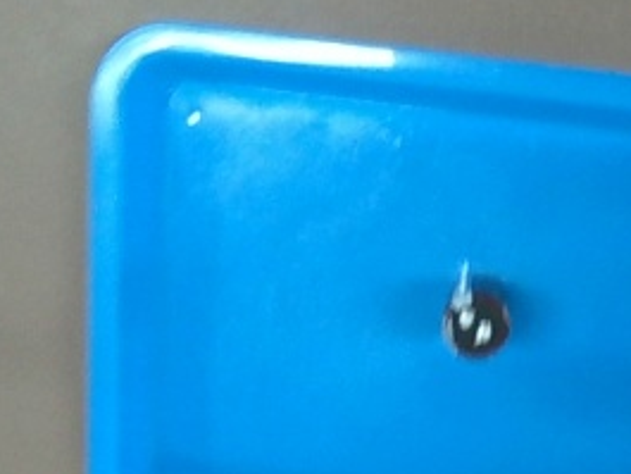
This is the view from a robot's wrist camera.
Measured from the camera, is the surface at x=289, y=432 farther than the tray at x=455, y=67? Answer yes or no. yes
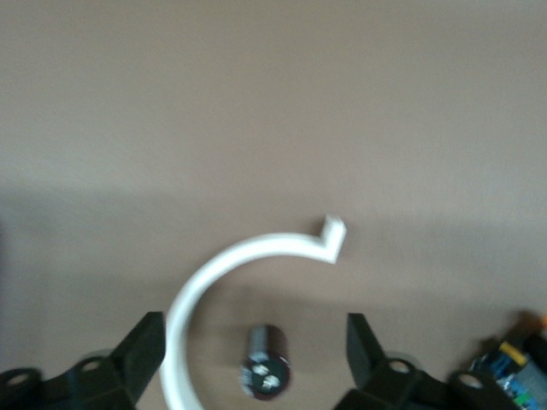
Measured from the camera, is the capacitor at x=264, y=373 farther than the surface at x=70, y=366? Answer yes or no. no
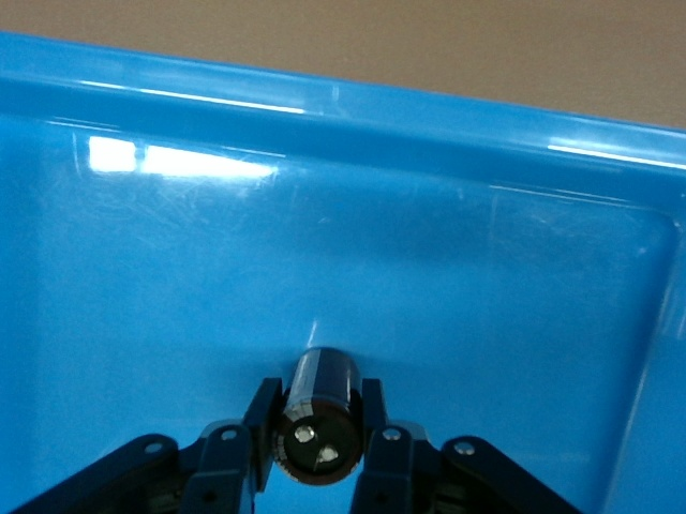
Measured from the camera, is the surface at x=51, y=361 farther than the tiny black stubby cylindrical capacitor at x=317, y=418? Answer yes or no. yes
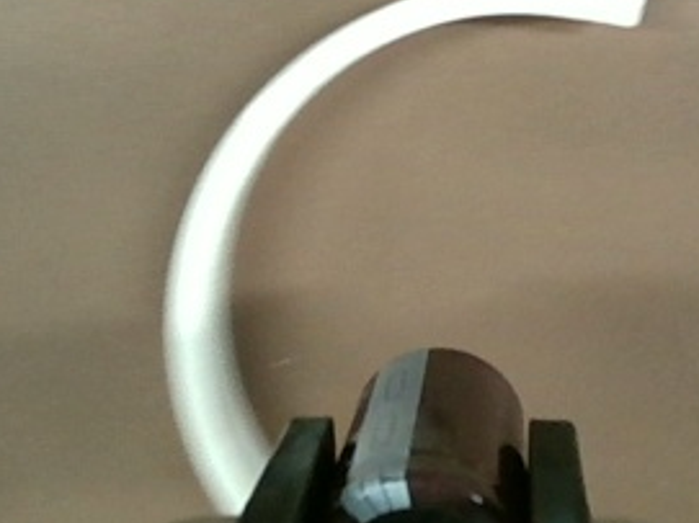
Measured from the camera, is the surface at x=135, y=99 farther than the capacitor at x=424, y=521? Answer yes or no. yes
